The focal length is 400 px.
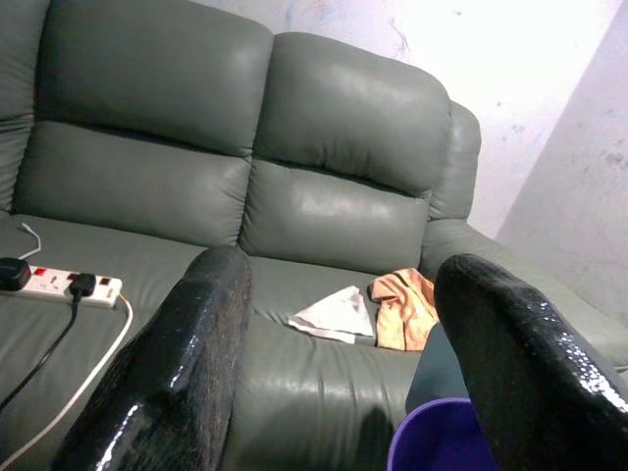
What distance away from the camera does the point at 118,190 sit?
36.04 inches

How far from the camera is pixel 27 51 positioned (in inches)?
35.04

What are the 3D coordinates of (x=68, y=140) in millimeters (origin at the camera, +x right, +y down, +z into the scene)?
(-579, -211, 914)

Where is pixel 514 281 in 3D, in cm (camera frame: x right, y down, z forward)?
(3.8, 1.0, 7.9)

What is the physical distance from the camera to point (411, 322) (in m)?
0.882

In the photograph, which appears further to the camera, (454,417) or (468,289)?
(454,417)

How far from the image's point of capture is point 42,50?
0.896m

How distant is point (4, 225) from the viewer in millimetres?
827

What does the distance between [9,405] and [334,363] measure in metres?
0.472

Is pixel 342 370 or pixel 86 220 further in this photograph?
pixel 86 220

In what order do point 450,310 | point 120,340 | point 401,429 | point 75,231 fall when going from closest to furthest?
1. point 450,310
2. point 401,429
3. point 120,340
4. point 75,231

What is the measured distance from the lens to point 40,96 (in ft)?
3.007

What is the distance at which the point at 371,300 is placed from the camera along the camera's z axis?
37.10 inches

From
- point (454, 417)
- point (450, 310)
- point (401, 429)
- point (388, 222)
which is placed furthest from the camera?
point (388, 222)

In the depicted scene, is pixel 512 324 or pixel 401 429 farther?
pixel 401 429

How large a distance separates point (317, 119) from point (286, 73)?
0.450 ft

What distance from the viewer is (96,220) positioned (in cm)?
91.5

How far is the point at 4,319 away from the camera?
608 millimetres

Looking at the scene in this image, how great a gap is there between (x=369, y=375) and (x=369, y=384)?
22mm

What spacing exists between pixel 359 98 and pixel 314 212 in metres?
0.315

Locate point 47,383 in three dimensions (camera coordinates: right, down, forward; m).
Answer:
(-0.377, 0.209, 0.550)

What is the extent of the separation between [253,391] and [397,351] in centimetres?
31.7

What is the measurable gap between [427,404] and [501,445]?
0.420 m
